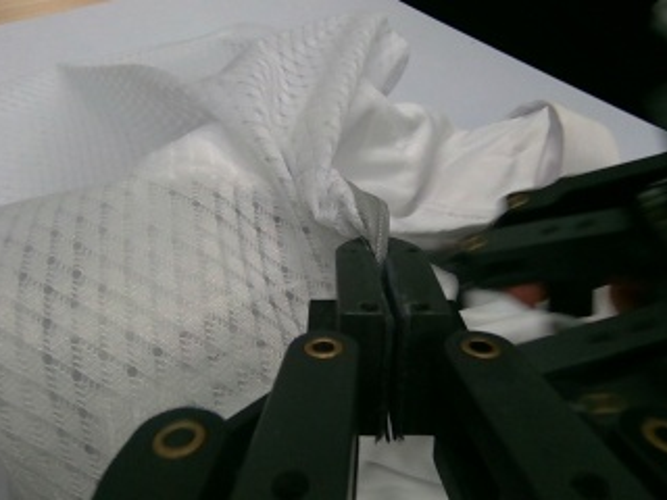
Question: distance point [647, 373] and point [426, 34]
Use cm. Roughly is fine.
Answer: ~38 cm

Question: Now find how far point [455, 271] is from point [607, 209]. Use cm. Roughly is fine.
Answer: ~5 cm

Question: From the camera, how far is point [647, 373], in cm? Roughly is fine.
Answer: ~9 cm

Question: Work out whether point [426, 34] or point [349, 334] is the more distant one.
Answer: point [426, 34]

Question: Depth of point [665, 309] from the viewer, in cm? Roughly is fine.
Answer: ~9 cm

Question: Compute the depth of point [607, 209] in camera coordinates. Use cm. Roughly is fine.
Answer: ~13 cm

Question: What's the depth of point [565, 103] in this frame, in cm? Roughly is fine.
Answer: ~36 cm

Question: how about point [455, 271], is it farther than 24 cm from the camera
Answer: nope

